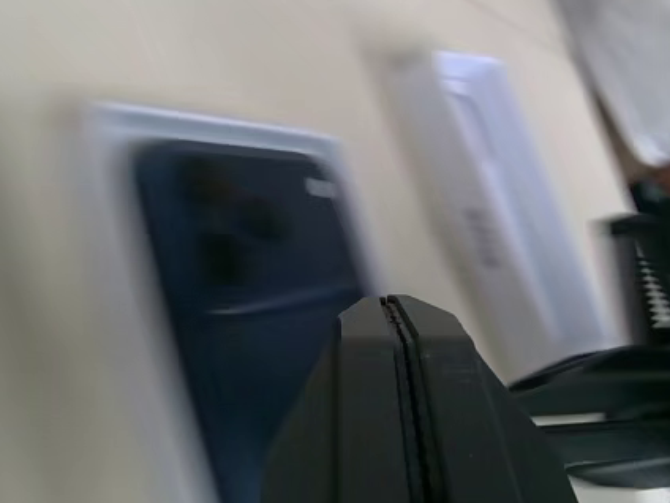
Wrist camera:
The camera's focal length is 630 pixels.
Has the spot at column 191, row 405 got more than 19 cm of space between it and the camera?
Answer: No.
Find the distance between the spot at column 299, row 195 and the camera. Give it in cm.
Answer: 18.6 cm from the camera.
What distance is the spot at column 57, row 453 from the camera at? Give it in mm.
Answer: Depth: 111 mm.
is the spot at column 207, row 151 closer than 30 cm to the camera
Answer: Yes.
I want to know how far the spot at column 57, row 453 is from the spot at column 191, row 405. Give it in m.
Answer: About 0.030 m, straight-line.
